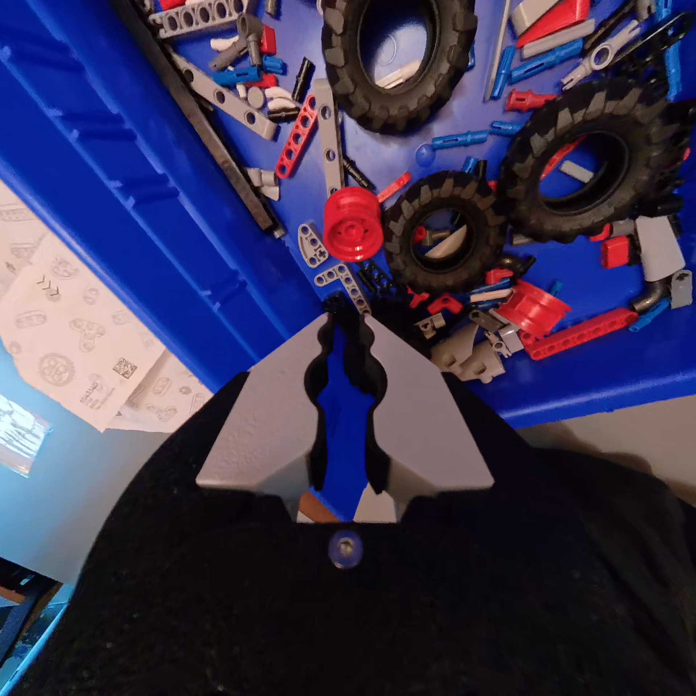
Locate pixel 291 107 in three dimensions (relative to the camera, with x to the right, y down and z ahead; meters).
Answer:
(-0.027, -0.116, 0.141)

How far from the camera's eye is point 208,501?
0.061 m

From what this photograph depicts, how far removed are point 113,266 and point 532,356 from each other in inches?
8.22

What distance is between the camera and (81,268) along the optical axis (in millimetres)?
167

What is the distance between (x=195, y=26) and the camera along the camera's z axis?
127mm

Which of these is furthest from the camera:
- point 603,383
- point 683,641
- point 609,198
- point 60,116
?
point 683,641

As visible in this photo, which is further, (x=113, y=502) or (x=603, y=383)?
(x=113, y=502)

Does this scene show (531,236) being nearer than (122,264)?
No

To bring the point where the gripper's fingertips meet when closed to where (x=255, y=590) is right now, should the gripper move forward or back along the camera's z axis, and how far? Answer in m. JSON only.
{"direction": "back", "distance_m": 0.108}

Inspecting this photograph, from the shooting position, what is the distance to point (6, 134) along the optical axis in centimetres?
8.4

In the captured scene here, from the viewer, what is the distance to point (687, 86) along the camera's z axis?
0.366 ft

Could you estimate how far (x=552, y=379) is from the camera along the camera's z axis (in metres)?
0.165

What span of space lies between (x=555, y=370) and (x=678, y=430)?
0.131 m

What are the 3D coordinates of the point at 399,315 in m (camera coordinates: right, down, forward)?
(0.033, -0.021, 0.187)

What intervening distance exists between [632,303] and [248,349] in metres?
0.204

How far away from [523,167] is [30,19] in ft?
0.597

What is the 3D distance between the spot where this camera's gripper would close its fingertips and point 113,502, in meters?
0.515

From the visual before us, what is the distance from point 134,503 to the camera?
6.0 centimetres

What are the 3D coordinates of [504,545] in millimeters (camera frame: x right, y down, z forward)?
(29, 36, 54)

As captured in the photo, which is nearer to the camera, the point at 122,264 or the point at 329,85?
the point at 122,264

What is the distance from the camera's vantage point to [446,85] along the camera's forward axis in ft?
0.362

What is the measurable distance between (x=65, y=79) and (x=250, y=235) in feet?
0.259

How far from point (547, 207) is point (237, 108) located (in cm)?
15.6

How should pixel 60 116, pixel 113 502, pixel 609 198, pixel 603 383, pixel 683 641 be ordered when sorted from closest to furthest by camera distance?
pixel 60 116
pixel 609 198
pixel 603 383
pixel 683 641
pixel 113 502

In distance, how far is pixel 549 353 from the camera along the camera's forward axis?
0.175 m

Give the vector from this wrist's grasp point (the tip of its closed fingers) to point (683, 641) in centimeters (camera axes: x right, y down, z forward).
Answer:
(22.1, 20.8, 4.0)

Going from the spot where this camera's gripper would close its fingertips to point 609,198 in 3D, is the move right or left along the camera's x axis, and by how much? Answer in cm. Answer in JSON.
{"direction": "right", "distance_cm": 10.6}
